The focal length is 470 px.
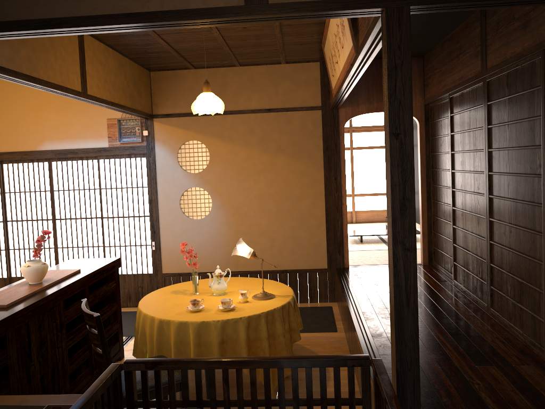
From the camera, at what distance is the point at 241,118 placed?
5.96 m

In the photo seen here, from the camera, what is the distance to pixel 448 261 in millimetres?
5328

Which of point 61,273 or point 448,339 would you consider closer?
point 448,339

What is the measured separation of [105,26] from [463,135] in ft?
11.7

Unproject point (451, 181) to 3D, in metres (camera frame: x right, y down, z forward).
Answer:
(1.86, -0.10, 4.90)

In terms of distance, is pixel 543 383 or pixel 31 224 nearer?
pixel 543 383

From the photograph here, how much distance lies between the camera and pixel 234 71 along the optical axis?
233 inches

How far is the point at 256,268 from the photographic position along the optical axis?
606 cm

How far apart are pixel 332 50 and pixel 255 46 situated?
1.13 metres

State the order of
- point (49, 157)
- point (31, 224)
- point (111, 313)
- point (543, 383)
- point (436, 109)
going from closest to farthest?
point (543, 383) < point (111, 313) < point (436, 109) < point (49, 157) < point (31, 224)

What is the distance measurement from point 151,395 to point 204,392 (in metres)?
0.91

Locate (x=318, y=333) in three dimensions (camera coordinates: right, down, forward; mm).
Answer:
(483, 1499, 4955)

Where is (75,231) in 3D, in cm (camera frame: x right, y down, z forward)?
(-342, 70, 819)

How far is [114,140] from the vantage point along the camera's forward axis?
6.07 m

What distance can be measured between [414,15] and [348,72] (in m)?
1.07

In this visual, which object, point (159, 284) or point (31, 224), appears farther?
point (31, 224)

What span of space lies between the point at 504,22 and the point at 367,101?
7.94ft

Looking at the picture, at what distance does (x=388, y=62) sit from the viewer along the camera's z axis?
6.62 feet

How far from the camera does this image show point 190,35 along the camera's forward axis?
447 centimetres

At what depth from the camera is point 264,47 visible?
5.06 m

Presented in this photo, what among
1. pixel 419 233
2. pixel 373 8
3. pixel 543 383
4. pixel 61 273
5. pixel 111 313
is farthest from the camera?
pixel 419 233

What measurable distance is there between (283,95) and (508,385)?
13.5 feet

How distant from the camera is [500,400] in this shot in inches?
103
